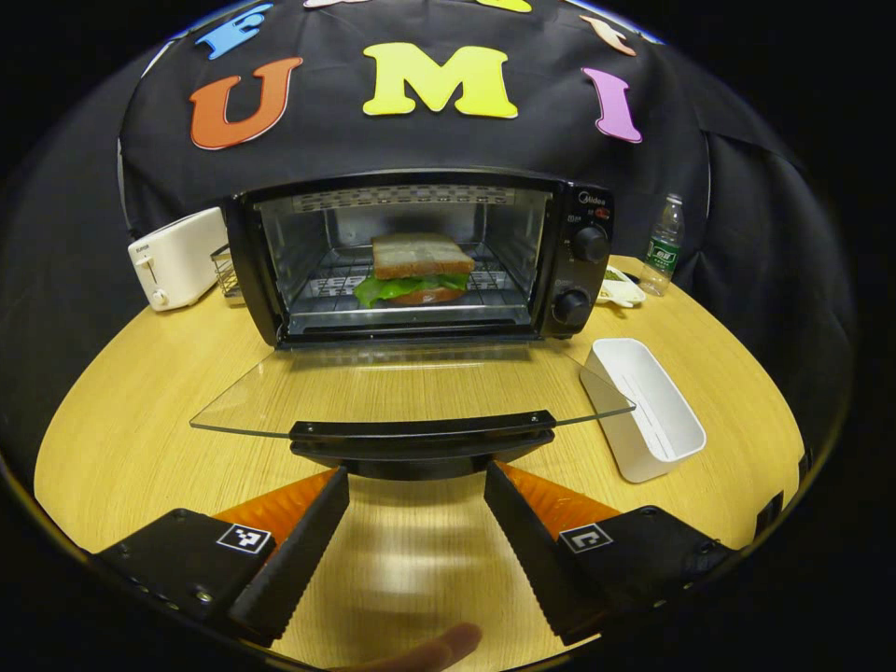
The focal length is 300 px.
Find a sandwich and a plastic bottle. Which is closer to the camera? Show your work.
Sandwich: at (422, 262), depth ≈ 27.0 cm
Plastic bottle: at (663, 253), depth ≈ 35.3 cm
Comparison: 27.0 < 35.3
Closer: sandwich
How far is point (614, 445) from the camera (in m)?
0.186
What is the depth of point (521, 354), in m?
0.296
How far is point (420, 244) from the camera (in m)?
0.315
